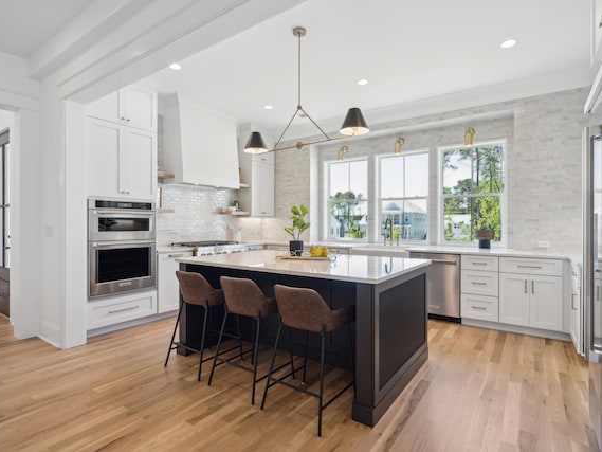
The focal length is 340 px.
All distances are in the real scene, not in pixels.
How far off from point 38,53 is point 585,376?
19.4ft

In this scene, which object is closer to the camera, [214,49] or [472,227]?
[214,49]

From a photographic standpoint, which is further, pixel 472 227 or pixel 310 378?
pixel 472 227

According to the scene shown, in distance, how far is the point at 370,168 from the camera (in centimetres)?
596

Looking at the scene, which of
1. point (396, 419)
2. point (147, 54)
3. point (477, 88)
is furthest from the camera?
point (477, 88)

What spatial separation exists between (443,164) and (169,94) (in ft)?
13.8

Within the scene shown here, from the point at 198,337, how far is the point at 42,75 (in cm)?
325

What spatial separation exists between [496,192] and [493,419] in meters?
3.49

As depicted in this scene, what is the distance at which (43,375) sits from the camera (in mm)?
2915

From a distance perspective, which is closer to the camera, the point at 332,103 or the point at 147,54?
the point at 147,54

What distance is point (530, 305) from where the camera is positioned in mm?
3771

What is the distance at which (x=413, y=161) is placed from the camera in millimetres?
5560

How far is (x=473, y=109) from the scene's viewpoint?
15.2 feet

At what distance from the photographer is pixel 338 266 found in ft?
8.97

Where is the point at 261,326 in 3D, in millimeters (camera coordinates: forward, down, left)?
(3397, 1003, 386)

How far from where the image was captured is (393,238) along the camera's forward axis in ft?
18.7

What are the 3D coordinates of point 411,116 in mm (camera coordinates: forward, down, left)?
(5139, -1665, -1688)

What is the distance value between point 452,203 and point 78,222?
194 inches

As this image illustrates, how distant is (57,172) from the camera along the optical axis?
364 cm

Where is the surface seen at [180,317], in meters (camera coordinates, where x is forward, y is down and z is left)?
(3.28, 0.87, 1.15)

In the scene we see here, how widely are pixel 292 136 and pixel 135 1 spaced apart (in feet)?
13.6

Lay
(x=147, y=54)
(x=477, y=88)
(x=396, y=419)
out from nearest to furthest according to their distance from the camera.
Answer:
(x=396, y=419) → (x=147, y=54) → (x=477, y=88)

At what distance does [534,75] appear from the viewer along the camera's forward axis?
4.05 meters
